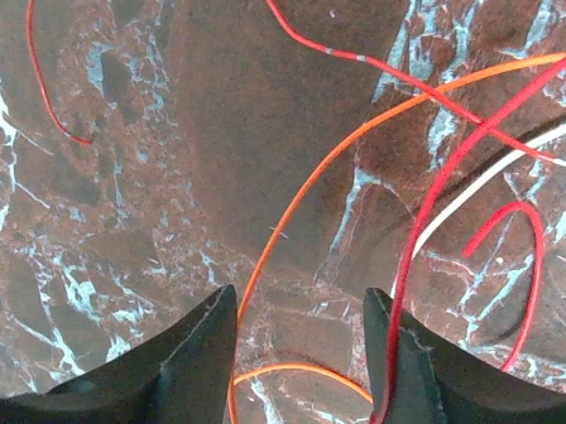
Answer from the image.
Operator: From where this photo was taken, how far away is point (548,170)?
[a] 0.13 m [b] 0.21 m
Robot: [a]
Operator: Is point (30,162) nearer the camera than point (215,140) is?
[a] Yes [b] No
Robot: [b]
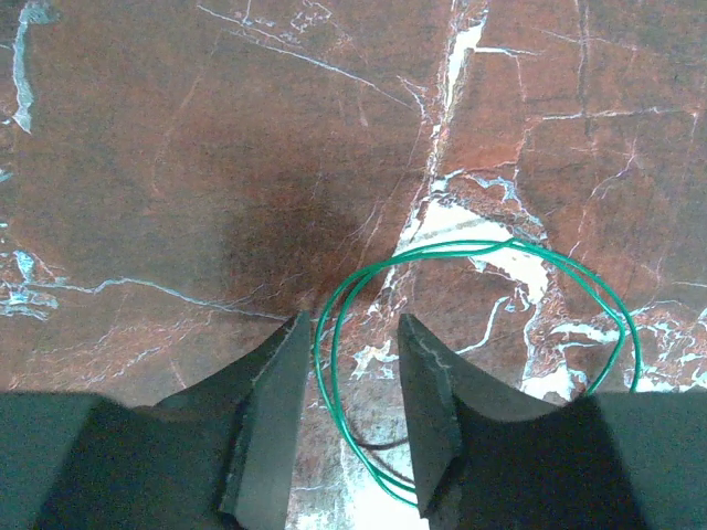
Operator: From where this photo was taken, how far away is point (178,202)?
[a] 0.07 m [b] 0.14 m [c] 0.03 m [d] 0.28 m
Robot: [b]
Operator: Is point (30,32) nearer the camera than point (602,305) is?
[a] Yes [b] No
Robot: [a]
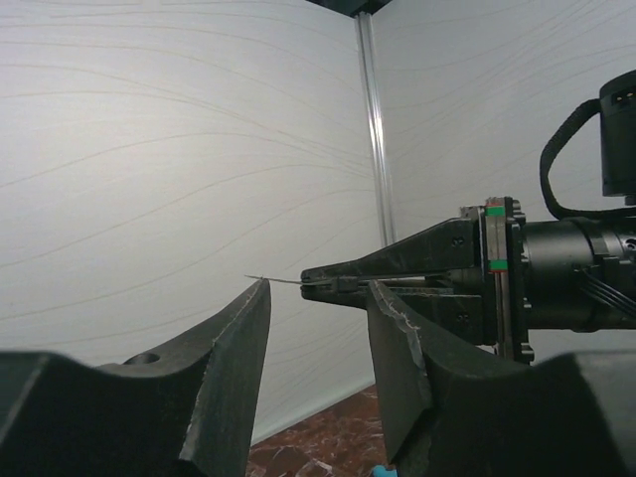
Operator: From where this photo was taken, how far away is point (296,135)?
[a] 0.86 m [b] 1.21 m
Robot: [a]
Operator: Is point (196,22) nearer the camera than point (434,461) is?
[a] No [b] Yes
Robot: [a]
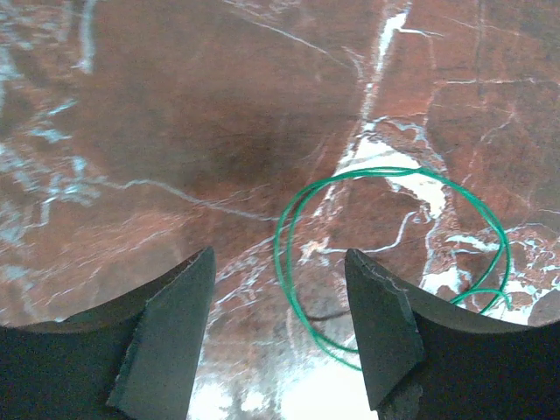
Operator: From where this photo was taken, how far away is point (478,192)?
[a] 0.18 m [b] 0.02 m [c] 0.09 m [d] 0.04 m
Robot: [a]
